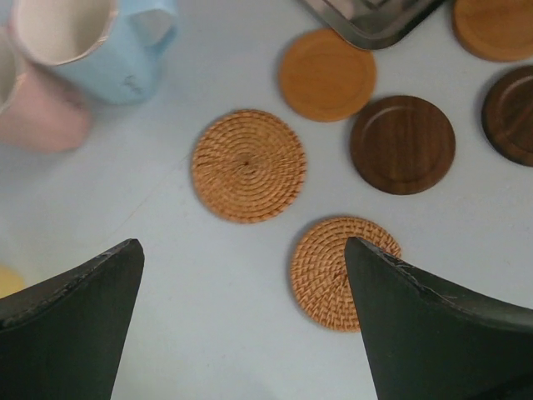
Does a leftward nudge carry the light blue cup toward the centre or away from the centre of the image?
Away from the centre.
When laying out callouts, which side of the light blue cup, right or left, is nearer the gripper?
Right.
